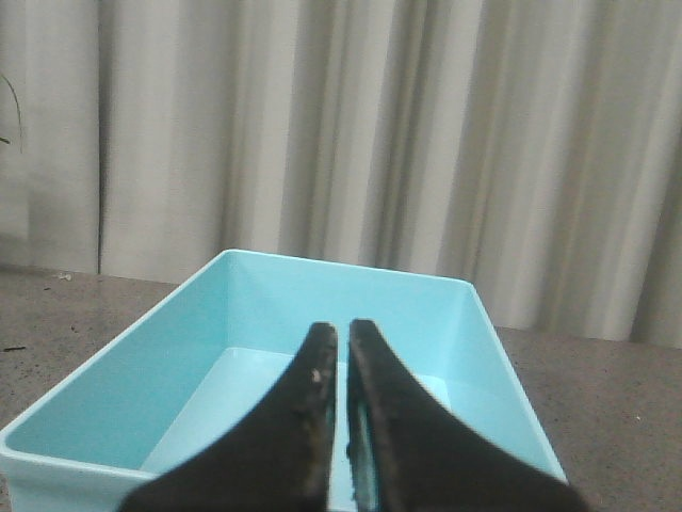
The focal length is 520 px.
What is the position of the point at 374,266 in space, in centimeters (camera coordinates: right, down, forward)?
(4.3, 4.1, 68.5)

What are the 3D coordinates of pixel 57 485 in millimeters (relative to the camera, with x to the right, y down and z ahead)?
(-114, 100, 212)

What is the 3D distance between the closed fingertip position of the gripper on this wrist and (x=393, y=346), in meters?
0.401

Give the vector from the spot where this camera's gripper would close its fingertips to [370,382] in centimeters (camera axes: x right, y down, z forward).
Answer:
(0.5, -0.9, -3.2)

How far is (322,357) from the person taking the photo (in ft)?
0.304

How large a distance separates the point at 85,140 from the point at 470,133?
1.510ft

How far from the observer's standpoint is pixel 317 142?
0.668 metres

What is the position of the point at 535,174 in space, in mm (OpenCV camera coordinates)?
(234, -73, 637)

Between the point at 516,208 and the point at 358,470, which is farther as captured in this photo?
the point at 516,208

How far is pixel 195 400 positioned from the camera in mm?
419

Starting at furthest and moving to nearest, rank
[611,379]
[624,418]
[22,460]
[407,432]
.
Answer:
1. [611,379]
2. [624,418]
3. [22,460]
4. [407,432]

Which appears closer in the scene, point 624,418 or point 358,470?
point 358,470

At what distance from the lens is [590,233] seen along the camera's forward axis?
2.190 feet

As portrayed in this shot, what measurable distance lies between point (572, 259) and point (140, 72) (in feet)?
1.905

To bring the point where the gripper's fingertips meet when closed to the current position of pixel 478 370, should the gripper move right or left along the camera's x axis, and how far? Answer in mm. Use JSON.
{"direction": "right", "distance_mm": 100}

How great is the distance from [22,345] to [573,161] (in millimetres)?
625

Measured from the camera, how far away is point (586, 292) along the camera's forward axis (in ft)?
2.234

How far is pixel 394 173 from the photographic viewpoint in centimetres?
66.7

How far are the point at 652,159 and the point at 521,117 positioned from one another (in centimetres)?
15.5

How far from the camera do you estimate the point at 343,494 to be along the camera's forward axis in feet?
1.142

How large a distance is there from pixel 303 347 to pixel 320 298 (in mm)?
406

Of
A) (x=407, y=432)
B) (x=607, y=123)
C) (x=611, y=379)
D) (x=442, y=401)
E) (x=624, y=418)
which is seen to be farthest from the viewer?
(x=607, y=123)

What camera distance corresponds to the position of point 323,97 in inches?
25.97

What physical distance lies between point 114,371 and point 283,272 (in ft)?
0.712

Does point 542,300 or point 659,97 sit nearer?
point 659,97

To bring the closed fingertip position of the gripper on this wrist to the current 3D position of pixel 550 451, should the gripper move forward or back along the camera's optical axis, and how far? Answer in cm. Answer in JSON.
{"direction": "forward", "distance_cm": 13.2}

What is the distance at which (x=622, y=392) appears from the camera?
565 mm
